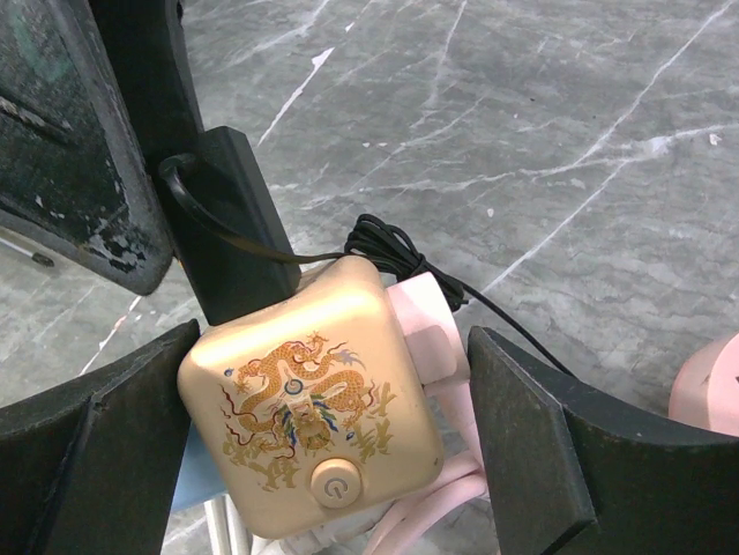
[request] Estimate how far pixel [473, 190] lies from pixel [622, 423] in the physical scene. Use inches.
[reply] 9.4 inches
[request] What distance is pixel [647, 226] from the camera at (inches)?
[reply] 11.0 inches
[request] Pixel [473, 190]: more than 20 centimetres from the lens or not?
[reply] yep
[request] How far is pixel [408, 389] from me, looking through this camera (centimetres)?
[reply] 12.3 centimetres
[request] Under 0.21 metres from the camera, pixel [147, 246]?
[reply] yep
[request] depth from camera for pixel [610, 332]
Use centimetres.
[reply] 25.6 centimetres
